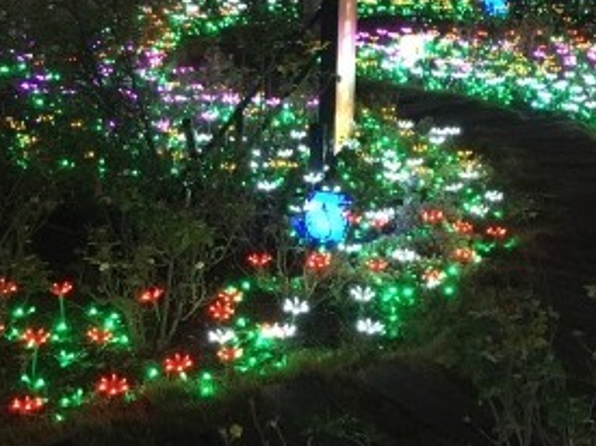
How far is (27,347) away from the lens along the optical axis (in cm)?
518

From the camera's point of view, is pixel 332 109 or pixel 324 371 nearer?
pixel 324 371

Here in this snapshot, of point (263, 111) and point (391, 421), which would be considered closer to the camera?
point (391, 421)

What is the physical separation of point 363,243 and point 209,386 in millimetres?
1563

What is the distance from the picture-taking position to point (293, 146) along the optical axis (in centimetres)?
717

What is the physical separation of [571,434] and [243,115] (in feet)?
11.0

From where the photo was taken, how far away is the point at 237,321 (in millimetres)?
5343

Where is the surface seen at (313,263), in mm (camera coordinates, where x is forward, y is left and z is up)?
(5575, -74, -183)

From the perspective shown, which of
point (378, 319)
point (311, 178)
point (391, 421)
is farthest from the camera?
point (311, 178)

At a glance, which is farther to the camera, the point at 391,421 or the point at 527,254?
the point at 527,254

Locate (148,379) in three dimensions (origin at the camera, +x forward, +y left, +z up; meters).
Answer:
(4.92, 0.58, -0.62)

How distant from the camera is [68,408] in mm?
4716

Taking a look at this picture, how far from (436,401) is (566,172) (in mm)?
3780

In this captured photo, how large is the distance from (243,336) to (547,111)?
561 centimetres

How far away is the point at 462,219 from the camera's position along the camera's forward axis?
6.79m

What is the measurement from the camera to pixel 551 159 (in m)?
8.49

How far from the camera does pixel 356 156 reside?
688 centimetres

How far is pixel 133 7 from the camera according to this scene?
250 inches

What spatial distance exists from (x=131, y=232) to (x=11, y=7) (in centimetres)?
142

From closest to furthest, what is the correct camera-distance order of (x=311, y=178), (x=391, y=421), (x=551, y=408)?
(x=551, y=408), (x=391, y=421), (x=311, y=178)

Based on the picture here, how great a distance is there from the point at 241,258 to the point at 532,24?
23.8ft

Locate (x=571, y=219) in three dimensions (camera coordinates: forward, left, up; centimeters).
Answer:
(699, -162, 1)

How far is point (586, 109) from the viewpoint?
9913mm
